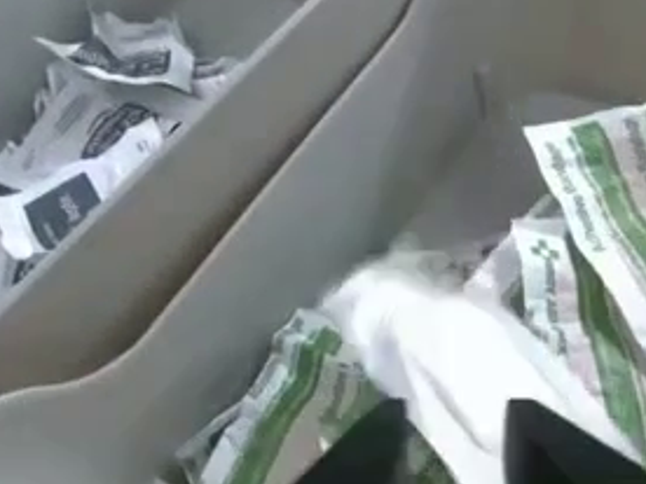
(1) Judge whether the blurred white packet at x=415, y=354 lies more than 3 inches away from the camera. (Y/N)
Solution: Y
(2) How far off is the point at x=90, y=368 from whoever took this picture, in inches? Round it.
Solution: about 6 inches
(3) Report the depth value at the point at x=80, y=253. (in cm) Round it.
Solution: about 15 centimeters
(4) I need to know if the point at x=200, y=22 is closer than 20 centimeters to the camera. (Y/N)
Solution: N
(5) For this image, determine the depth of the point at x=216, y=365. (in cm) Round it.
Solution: about 18 centimeters
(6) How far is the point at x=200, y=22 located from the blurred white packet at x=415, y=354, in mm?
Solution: about 185 millimeters
